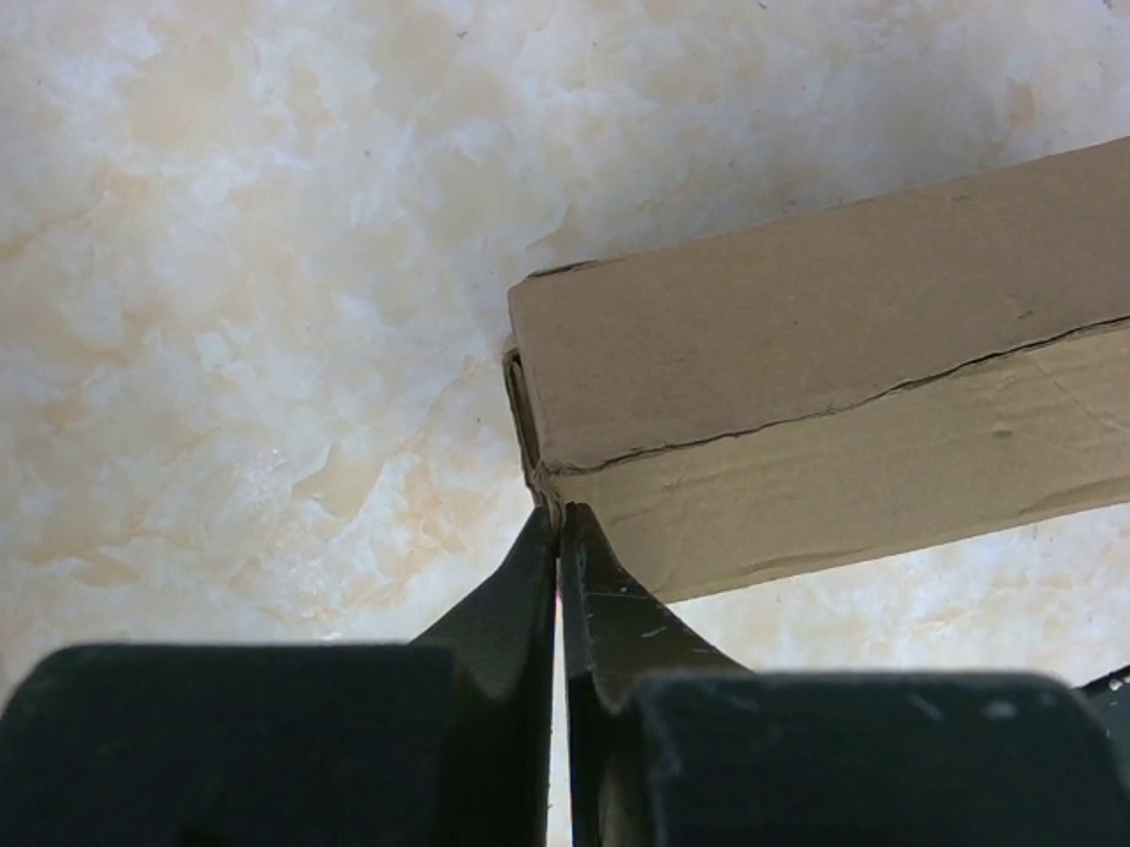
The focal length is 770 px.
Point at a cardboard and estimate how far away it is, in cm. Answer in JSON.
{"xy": [979, 353], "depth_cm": 16.3}
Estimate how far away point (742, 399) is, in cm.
16.1
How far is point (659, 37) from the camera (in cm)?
32.6
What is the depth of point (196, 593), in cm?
34.5
